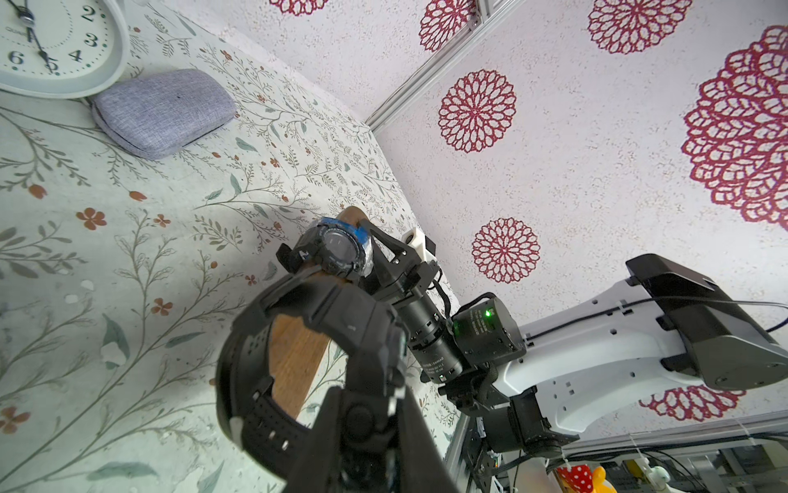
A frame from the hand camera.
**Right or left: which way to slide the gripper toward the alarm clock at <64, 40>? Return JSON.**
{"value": "left"}

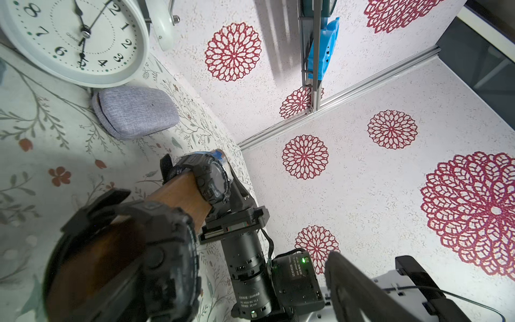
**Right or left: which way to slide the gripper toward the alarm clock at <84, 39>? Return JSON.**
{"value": "left"}

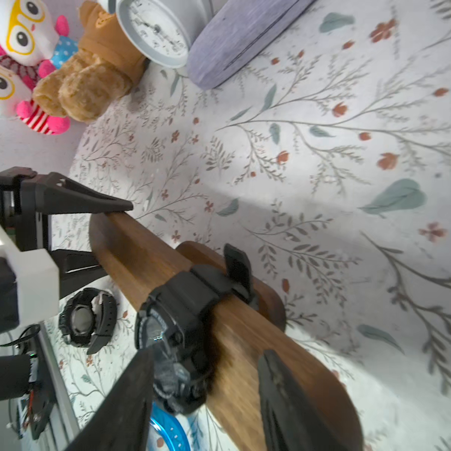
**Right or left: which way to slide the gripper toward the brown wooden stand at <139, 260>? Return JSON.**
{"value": "left"}

